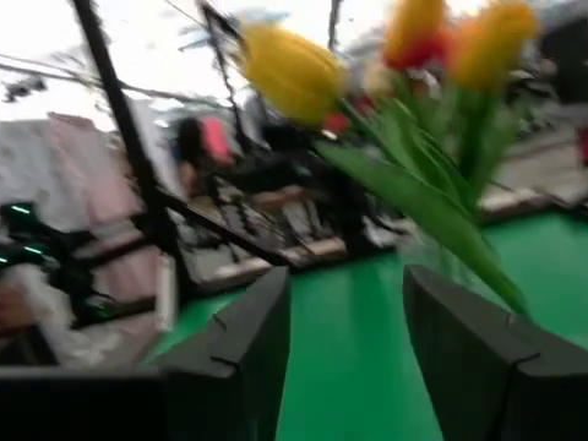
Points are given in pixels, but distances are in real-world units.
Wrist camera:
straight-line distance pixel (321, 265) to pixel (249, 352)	73.8cm
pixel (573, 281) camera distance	46.3cm
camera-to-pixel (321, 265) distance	79.7cm
